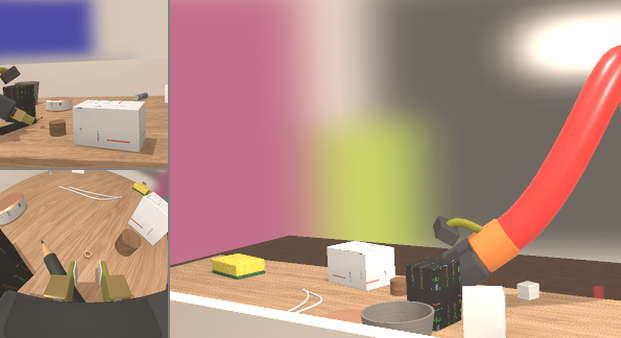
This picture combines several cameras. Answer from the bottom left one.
Relative move from jaws to the nut (cm)? Digits only. Count left and down and forward as positive.
=> -0.1, -0.1, 3.1
Relative move from jaws to the sponge at (141, 189) (cm)? Digits only. Count left and down and forward as positive.
=> -24.2, -17.0, 30.9
Relative move from jaws to the cylinder at (127, 242) (cm)? Digits only. Use signs: + is left and down and forward.
=> -5.4, -1.9, 2.8
Relative move from jaws to the can at (9, 208) (cm)? Digits only. Count left and down and forward as positive.
=> 14.5, -7.7, 5.4
